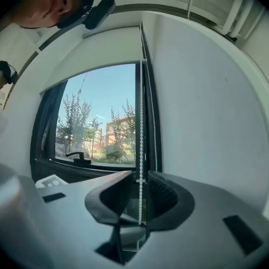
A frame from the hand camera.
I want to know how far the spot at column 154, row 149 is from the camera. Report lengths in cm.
about 23.4cm
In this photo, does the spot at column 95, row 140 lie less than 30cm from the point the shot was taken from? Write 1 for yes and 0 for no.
0
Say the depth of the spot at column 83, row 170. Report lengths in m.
about 0.280m
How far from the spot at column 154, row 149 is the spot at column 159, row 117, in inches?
about 4.1in
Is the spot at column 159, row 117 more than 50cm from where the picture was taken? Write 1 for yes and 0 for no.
0
